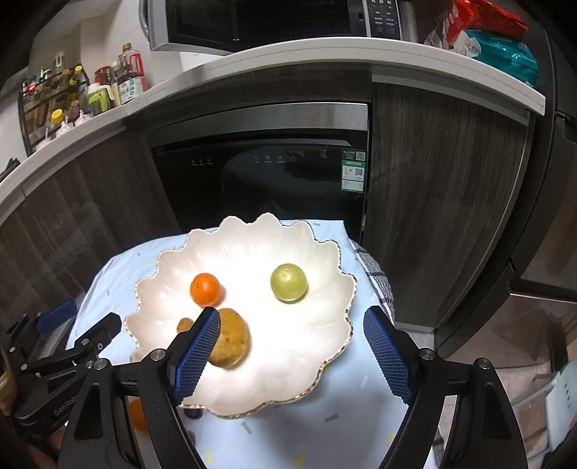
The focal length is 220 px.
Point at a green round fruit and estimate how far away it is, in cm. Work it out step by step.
Pixel: (289, 287)
Edges: (281, 265), (297, 301)
Size in the image = sqrt((297 - 281)^2 + (301 - 265)^2) = 39 px
Actual size ≈ 5.2 cm
Distance from the camera = focal length * actual size / size in the image = 220 * 5.2 / 39 = 29.3 cm
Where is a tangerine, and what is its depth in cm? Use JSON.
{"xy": [206, 289], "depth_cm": 27.7}
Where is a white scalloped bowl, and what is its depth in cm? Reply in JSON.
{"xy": [307, 343], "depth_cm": 23.7}
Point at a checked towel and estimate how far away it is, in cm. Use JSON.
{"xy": [379, 285], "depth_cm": 30.2}
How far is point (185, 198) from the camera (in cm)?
60.6
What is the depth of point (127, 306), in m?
0.305
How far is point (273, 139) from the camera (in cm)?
40.2
